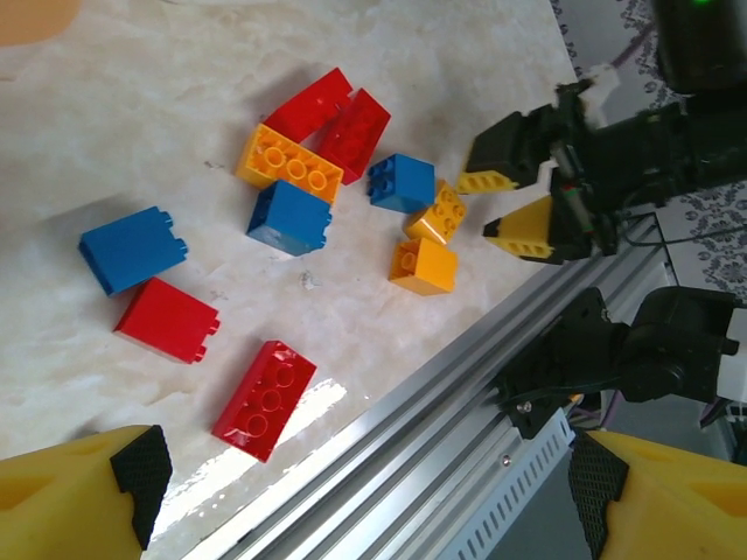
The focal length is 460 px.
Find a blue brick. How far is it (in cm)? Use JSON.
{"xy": [292, 218], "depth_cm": 27.9}
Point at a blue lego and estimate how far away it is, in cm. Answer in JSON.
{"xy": [125, 251], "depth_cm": 22.4}
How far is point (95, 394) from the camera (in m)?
0.24
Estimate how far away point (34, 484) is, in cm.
7.0
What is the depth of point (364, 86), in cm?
36.5
